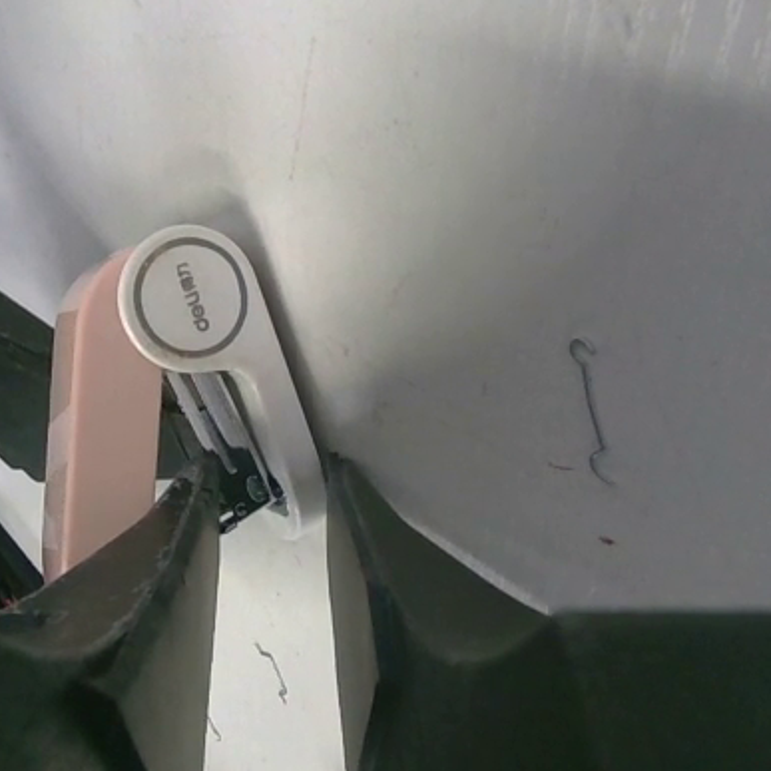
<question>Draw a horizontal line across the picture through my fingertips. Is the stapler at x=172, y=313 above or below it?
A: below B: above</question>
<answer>B</answer>
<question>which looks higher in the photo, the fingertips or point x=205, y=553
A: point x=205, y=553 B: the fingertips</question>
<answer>B</answer>
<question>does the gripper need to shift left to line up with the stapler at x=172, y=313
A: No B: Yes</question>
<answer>B</answer>
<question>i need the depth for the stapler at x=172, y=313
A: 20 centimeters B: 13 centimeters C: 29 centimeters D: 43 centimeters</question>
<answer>B</answer>
